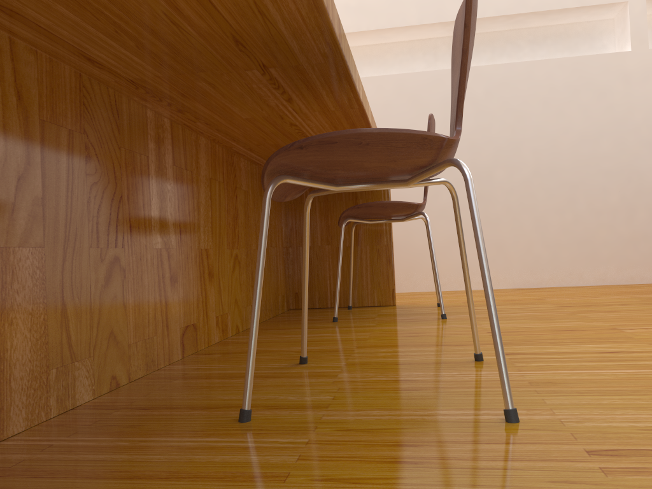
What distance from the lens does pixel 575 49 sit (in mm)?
3180

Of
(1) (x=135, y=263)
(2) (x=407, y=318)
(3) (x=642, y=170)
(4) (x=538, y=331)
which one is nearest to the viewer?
(1) (x=135, y=263)

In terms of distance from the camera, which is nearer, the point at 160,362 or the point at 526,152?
the point at 160,362

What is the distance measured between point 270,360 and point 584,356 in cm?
65

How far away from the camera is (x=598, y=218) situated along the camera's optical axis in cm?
294

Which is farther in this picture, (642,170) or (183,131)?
(642,170)

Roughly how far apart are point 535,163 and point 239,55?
2431 millimetres

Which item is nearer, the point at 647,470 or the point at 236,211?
the point at 647,470

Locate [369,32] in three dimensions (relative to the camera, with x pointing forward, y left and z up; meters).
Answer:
(3.18, -0.25, 1.19)

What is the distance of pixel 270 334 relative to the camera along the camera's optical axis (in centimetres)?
166

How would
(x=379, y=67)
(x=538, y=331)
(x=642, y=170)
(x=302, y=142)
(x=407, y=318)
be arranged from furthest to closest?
1. (x=379, y=67)
2. (x=642, y=170)
3. (x=407, y=318)
4. (x=538, y=331)
5. (x=302, y=142)

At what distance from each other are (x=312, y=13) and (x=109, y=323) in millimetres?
640

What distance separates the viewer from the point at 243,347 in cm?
144

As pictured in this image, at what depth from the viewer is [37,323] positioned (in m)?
0.83

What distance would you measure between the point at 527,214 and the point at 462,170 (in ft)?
7.79

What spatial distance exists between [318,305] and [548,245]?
1.36m

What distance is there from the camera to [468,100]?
10.0ft

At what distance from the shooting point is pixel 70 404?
0.90 meters

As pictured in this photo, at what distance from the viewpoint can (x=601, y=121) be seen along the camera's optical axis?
2.95 m

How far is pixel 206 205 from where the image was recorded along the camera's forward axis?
152cm

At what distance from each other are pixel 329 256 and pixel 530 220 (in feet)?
4.07

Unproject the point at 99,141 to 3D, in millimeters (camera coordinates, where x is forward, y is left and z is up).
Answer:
(1015, 408, 185)

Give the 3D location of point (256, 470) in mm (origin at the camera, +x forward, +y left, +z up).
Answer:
(600, 73, -241)
